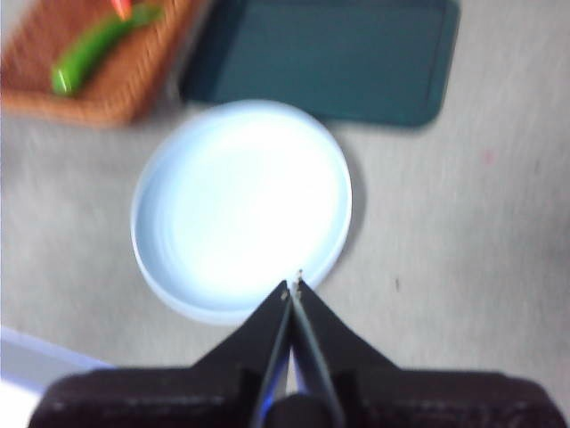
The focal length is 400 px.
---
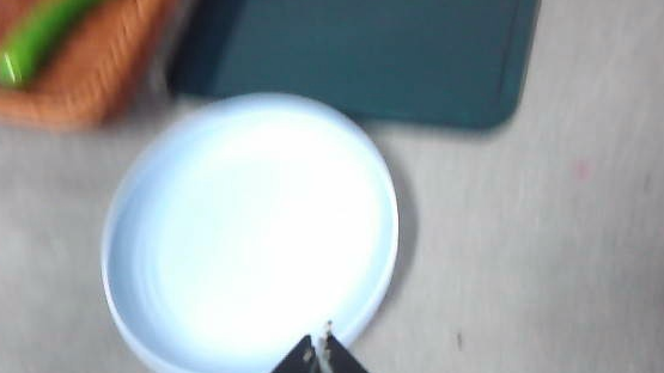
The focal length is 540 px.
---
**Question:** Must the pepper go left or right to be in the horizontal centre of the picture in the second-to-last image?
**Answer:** Right.

